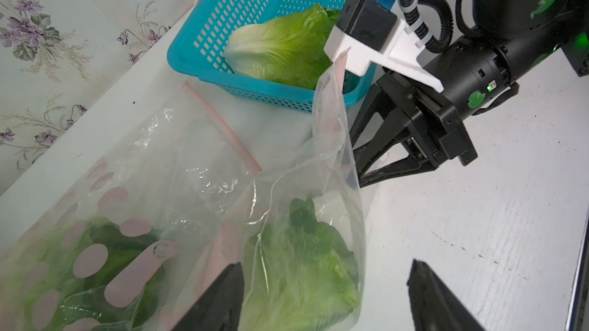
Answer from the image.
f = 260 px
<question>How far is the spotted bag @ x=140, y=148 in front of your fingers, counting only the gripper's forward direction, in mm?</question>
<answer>280mm</answer>
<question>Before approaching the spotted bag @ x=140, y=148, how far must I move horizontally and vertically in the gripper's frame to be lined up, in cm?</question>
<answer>left: 28.4cm and down: 11.8cm</answer>
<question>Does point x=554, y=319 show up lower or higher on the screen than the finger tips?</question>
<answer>lower</answer>
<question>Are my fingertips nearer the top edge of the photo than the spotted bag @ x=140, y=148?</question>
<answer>no</answer>
